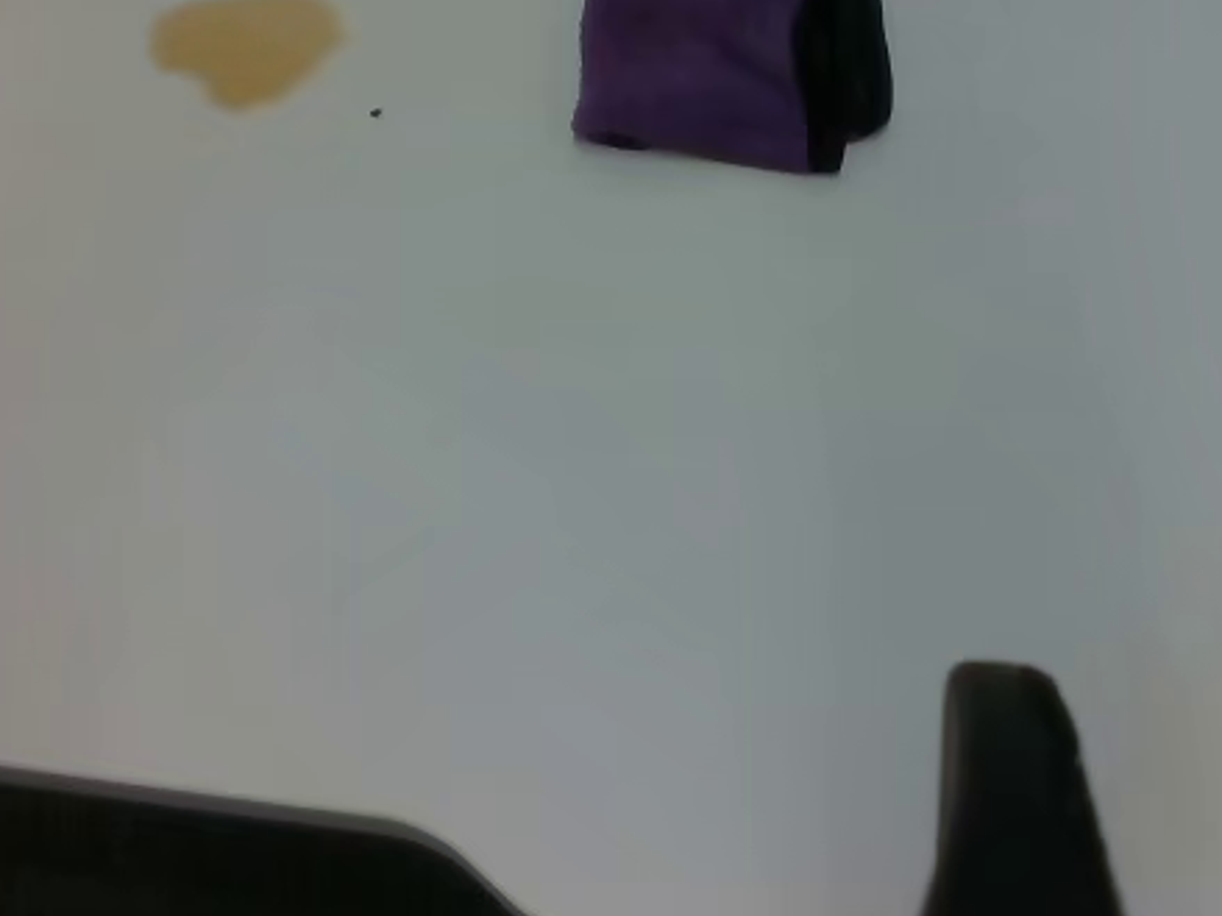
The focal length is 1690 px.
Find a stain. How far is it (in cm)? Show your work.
Location: (251, 45)
Edge pixels: (165, 69), (340, 25)
Span in the image = √((340 - 165)² + (69 - 25)²) = 180 px
True span ≈ 6.4 cm
Distance = focal length × true span / span in the image = 1690 × 6.4 / 180 = 60.1 cm
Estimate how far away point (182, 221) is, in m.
0.573
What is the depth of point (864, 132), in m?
0.597
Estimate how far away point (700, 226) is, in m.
0.576
